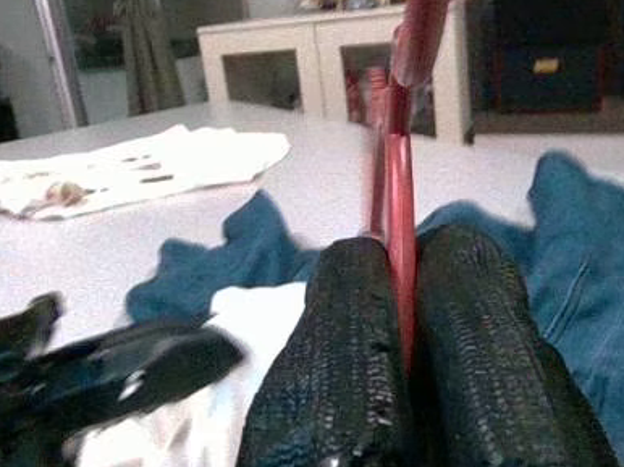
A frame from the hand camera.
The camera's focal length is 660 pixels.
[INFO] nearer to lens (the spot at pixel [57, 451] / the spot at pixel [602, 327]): The spot at pixel [57, 451].
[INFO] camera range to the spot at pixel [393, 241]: 83 mm.
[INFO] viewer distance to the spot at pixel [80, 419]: 248 mm.
